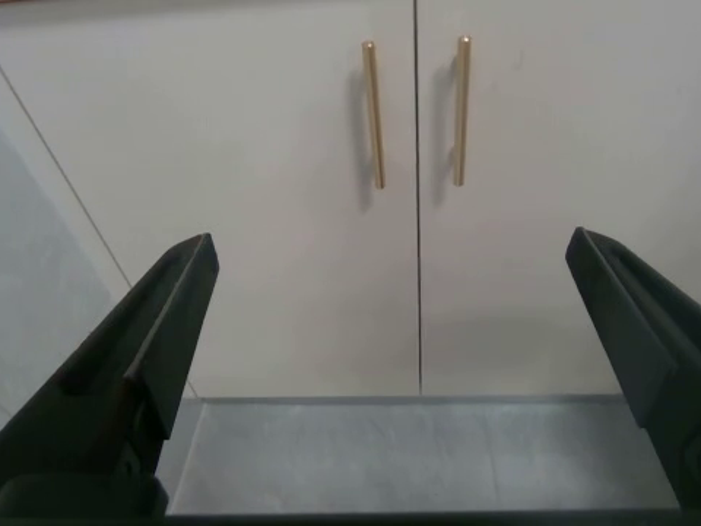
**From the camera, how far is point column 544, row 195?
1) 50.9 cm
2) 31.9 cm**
1)

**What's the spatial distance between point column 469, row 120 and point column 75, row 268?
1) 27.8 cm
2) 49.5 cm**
2)

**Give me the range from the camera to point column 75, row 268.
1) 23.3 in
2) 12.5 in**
1)

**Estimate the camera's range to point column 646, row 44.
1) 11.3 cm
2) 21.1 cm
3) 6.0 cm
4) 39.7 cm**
4)

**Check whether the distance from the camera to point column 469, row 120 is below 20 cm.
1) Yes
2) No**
2)

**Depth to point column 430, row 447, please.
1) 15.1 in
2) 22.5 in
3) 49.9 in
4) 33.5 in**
4)

